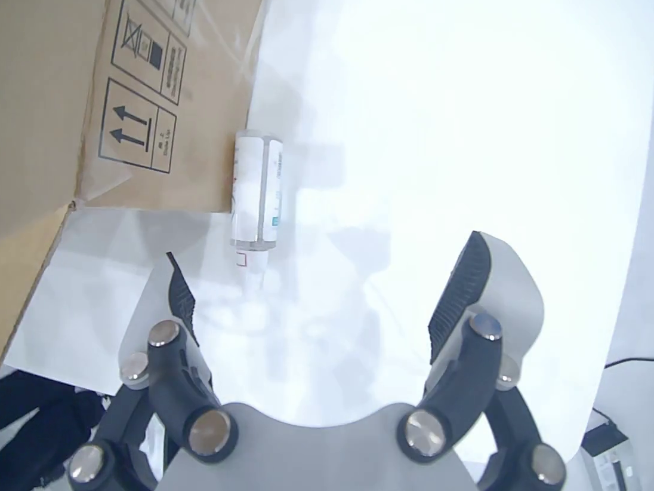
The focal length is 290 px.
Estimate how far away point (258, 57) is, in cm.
25.8
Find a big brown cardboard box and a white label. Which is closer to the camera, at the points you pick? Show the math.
Big brown cardboard box: at (108, 27), depth ≈ 10.8 cm
White label: at (256, 189), depth ≈ 23.3 cm
Depths: 10.8 < 23.3
Closer to the camera: big brown cardboard box
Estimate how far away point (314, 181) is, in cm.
26.3
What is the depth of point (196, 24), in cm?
16.3
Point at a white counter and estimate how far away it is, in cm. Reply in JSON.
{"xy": [465, 87], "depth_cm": 24.2}
